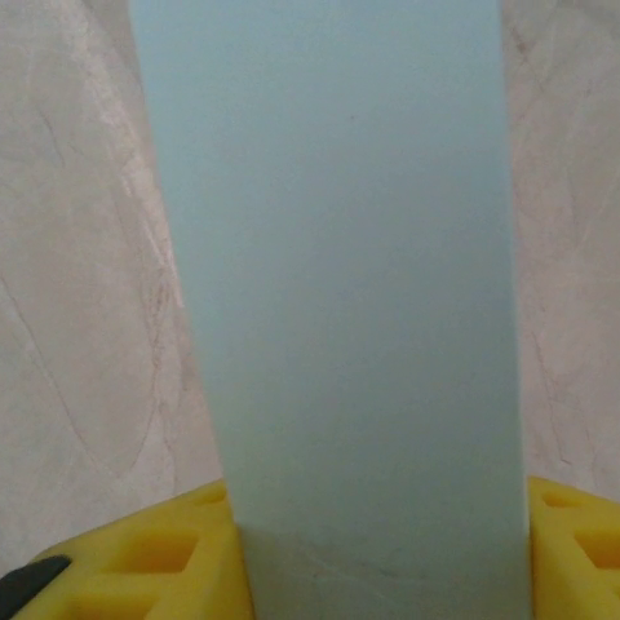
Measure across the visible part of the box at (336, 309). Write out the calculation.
Physical size: about 4.0 cm
Opposite edges: (190, 316), (516, 301)
Apparent size = sqrt((516 - 190)^2 + (316 - 301)^2) = 326 px
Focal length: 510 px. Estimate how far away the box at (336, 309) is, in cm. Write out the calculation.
Depth = focal length * physical size / apparent size = 510 * 4.0 / 326 = 6.3 cm
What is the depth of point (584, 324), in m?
0.169
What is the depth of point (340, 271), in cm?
6.1
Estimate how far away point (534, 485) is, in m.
0.084
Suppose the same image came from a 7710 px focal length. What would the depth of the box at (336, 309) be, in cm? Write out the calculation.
Depth = focal length * physical size / apparent size = 7710 * 4.0 / 326 = 94.6 cm
